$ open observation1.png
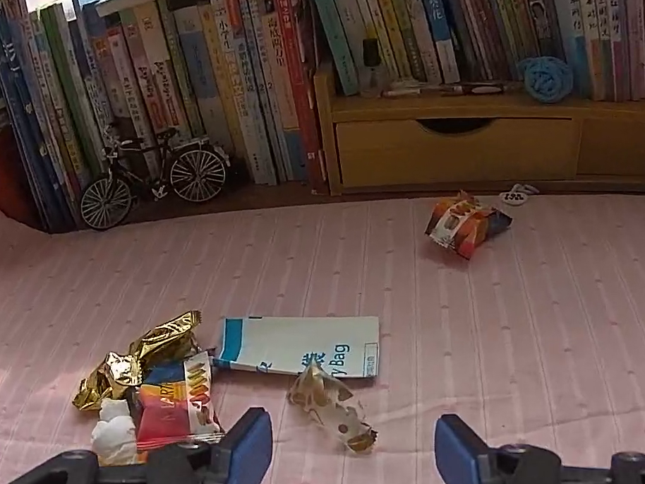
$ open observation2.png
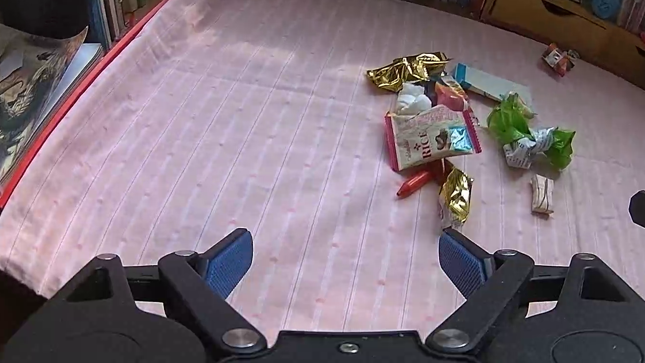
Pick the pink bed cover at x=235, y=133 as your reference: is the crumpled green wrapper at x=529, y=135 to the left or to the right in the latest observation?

Right.

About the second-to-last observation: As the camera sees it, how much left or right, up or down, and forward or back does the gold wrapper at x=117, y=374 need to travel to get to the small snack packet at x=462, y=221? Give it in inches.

Right 10.4 inches, up 4.7 inches, forward 3.7 inches.

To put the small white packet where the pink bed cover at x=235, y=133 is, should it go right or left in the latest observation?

Left.

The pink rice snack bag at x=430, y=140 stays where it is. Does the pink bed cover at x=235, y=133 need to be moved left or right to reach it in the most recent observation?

Right.

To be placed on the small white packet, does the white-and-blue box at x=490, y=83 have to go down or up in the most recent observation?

Down.

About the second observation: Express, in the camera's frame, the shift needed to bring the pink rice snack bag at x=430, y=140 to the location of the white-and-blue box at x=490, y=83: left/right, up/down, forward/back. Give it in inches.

Right 4.6 inches, up 3.2 inches, forward 4.8 inches.

